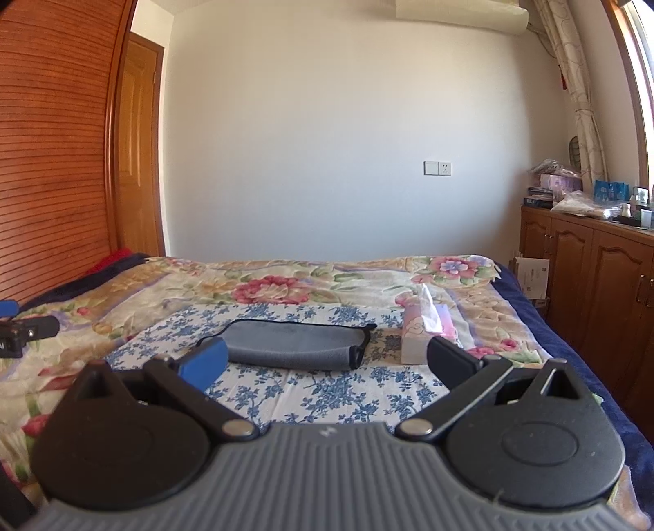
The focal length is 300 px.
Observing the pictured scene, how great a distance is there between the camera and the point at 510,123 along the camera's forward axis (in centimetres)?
150.7

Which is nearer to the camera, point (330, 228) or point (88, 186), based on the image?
point (88, 186)

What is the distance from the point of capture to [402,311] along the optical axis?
2.261 ft

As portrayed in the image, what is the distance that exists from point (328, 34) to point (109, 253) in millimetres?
1784

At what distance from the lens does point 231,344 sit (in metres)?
0.533

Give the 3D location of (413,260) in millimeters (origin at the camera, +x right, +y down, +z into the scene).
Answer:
(312, -27, 1101)

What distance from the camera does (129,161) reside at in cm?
159.1

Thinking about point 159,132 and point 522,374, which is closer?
point 522,374

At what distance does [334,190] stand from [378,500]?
184.2cm

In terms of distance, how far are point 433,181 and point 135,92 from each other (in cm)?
208.7

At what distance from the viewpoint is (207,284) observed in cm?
98.7

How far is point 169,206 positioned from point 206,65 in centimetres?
108.4

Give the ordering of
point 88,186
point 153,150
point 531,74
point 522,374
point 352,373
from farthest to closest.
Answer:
point 153,150
point 531,74
point 88,186
point 352,373
point 522,374

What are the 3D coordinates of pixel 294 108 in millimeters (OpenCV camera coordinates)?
(-219, -996, 1703)

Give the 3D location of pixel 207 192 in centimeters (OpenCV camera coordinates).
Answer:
(-84.2, -51.7, 192.8)

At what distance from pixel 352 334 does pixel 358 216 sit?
4.373ft

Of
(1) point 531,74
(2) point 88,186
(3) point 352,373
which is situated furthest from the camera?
(1) point 531,74

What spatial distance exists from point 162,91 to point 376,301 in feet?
7.207

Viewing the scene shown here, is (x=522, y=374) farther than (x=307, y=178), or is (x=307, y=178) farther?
(x=307, y=178)

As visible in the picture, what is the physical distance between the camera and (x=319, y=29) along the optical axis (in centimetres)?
152.5

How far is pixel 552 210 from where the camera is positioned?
1.246m

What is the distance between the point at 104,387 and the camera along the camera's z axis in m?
0.065

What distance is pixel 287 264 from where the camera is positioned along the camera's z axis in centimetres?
115.3
